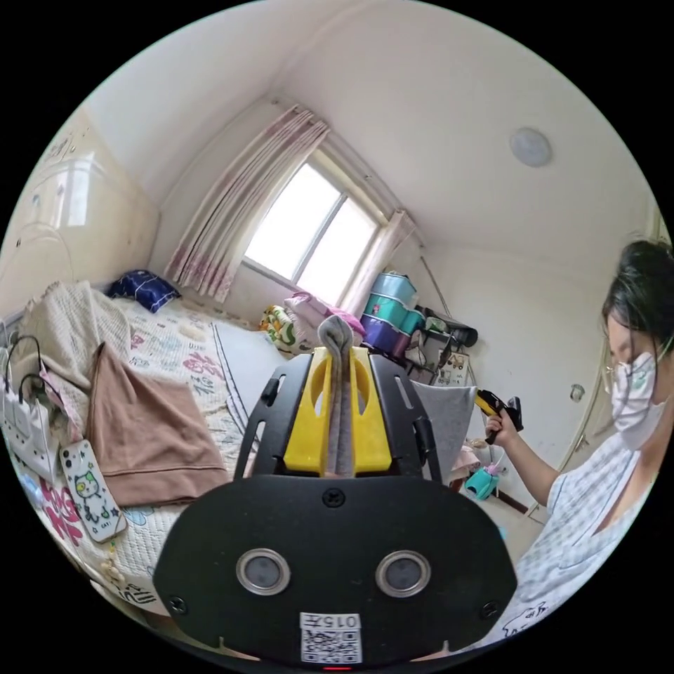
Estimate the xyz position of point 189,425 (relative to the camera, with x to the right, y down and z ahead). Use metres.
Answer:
(-0.473, 0.261, 0.487)

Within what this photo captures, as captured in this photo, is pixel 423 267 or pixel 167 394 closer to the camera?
pixel 167 394

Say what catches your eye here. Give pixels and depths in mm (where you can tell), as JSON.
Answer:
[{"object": "bed", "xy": [175, 351], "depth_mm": 872}, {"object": "gray hoodie", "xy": [444, 428]}]

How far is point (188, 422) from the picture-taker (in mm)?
491

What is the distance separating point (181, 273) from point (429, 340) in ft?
12.53

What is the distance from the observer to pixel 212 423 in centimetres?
61.6

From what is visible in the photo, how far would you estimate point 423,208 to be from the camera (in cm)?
278.4

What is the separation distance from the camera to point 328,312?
2.06 m

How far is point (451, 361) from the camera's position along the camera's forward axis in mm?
2884

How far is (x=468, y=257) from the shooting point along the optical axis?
10.266 feet

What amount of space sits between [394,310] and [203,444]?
115.61 inches

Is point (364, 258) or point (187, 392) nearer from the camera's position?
point (187, 392)

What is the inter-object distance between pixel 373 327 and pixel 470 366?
69.35 inches

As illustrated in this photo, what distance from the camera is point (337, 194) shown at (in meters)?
2.73

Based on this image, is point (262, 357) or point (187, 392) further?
point (262, 357)

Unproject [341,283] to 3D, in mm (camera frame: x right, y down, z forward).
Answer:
(56, -1069, 3434)

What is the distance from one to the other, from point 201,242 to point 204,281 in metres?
0.45

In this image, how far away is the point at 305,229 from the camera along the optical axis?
8.971 feet
